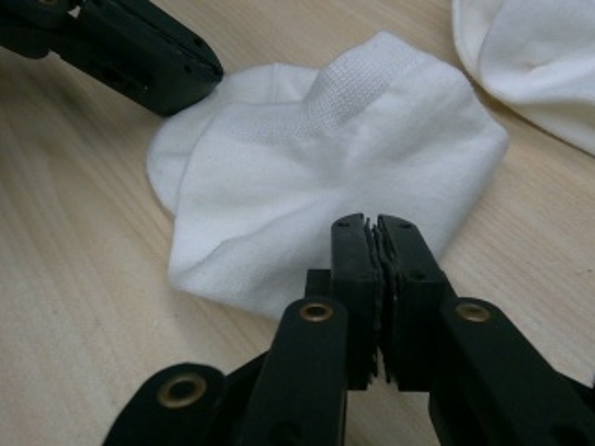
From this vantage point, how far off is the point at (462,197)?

Around 3.8in.

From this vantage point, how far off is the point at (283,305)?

Around 3.7in.

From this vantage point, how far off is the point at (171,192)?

Around 5.1in.

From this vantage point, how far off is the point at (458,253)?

Around 4.5in.

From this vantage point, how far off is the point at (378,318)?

Around 2.8in.

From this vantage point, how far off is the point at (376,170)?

Around 3.8in.

